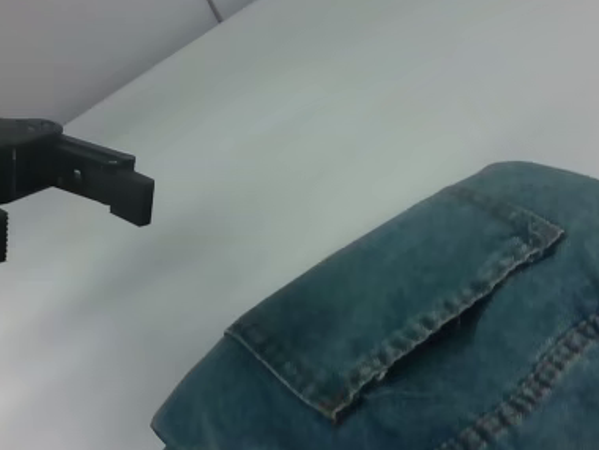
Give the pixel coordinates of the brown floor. I can't tell, because I don't see any brown floor.
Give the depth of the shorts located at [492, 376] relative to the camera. 38.4 cm.
